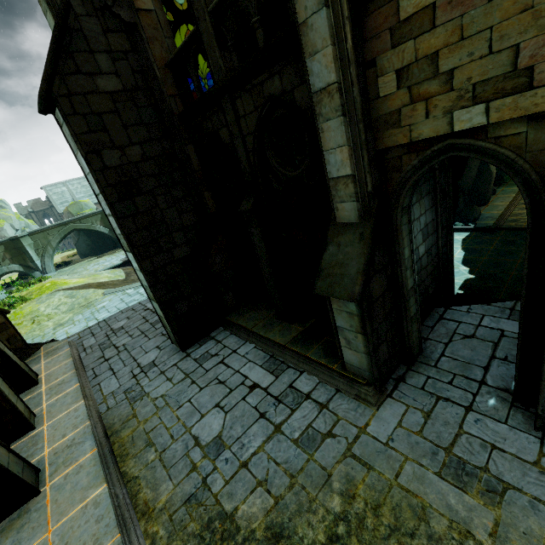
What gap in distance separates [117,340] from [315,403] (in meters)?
9.09

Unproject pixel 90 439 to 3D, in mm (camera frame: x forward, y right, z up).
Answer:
(6305, -4206, -3871)

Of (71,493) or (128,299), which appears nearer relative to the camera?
(71,493)

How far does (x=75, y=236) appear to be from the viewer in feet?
114

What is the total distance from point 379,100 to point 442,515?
5953 millimetres

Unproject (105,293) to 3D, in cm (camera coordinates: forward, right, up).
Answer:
(1762, -1082, -135)

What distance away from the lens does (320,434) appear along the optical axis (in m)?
5.20

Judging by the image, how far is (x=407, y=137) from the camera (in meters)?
4.05

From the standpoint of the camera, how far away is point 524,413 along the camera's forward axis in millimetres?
4551

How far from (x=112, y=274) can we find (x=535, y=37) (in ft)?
87.2

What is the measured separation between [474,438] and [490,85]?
5.09m

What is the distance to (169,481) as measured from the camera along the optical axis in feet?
17.1

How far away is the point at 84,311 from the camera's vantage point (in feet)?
51.6

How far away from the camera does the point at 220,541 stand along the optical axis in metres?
4.14

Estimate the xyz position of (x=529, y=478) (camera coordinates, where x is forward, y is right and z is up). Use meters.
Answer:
(3.81, 3.59, -2.88)

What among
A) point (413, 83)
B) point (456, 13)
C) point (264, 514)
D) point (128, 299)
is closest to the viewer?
point (456, 13)

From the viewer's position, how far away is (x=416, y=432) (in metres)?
4.77

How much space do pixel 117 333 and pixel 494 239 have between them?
64.9ft

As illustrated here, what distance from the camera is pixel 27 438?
6949mm

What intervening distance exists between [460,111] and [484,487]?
5.15 meters

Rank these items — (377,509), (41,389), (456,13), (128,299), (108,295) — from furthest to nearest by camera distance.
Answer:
(108,295), (128,299), (41,389), (377,509), (456,13)

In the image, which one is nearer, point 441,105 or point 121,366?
point 441,105

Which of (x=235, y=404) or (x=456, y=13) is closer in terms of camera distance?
(x=456, y=13)
